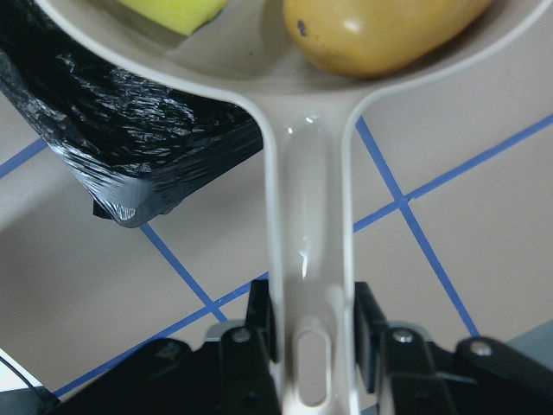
Query: Compute the depth of point (121,276) in camera coordinates.
1) 17.2 inches
2) 37.4 inches
3) 7.9 inches
Result: 1)
Query: How far away does point (149,378) sit from the point where this was shot?
1) 6.3 inches
2) 3.7 inches
3) 2.1 inches
Result: 2)
Query: Let me know whether point (65,111) is farther from the camera than 20 inches.
1) No
2) Yes
Result: 1)
